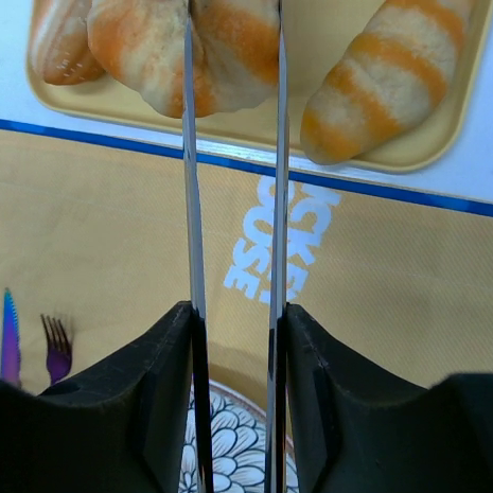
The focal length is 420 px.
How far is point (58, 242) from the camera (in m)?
0.329
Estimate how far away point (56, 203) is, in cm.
32.6
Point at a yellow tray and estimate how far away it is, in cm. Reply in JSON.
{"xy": [320, 32], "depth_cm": 26.3}
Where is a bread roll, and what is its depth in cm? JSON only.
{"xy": [393, 74], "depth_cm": 22.0}
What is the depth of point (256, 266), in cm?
28.8
